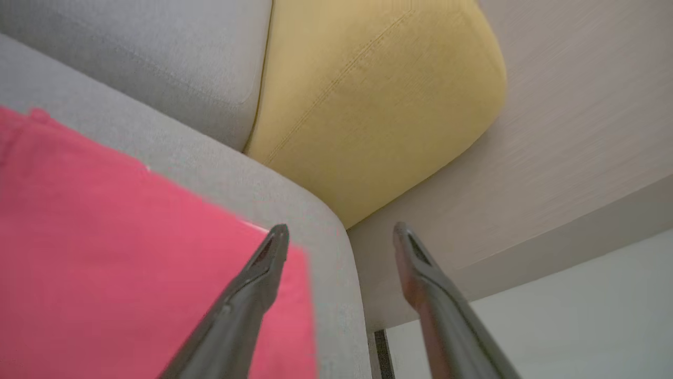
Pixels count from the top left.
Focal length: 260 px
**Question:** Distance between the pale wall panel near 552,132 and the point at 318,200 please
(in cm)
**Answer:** 39.5 centimeters

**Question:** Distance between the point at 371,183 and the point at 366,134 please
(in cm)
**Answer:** 11.2 centimeters

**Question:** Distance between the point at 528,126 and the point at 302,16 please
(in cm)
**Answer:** 48.7 centimeters

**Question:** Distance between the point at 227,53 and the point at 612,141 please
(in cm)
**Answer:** 63.4 centimeters

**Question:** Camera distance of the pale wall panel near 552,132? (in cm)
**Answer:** 40.8 centimeters

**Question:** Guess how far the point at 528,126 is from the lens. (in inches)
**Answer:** 17.2 inches

